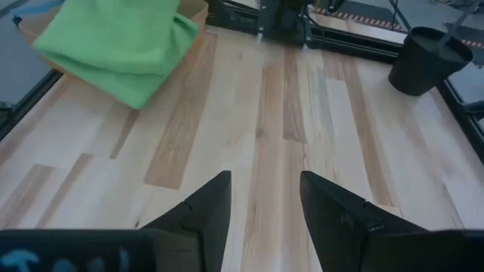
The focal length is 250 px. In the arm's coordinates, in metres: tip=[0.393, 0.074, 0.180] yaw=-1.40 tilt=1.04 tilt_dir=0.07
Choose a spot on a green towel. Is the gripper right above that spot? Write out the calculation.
Green towel: at (118, 41)
Going straight down, the gripper lands at: (219, 267)
Offset right in the image: about -0.167 m
Offset up in the image: about 0.260 m
Image right, in the arm's axes = (cos(yaw), sin(yaw)) = (cos(-1.40), sin(-1.40)) = (0.170, -0.985)
Image up, in the arm's axes = (-sin(yaw), cos(yaw)) = (0.985, 0.170)
Move = offset right * image right + offset up * image up = -0.167 * (0.170, -0.985) + 0.260 * (0.985, 0.170) = (0.228, 0.209) m
Target = tip + move = (0.393, 0.074) + (0.228, 0.209) = (0.621, 0.283) m
Length of the move = sqrt(0.228^2 + 0.209^2) = 0.309 m
Lined up (within 0.02 m)? 0.309 >= 0.02, so no
